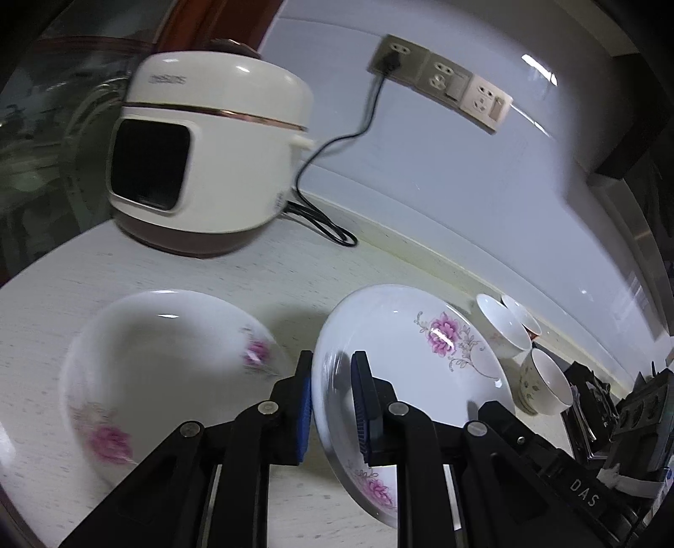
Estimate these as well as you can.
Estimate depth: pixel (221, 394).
Approx. 15.2 cm
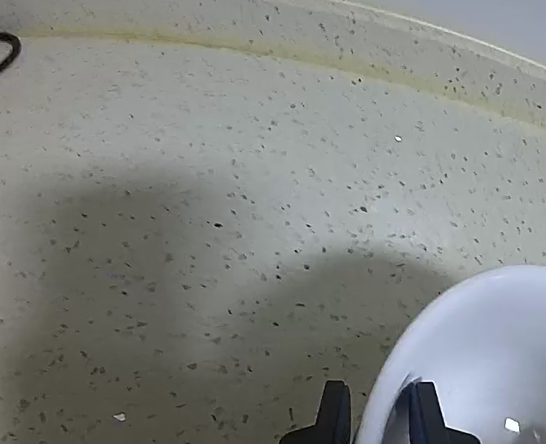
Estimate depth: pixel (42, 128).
Approx. 22.0 cm
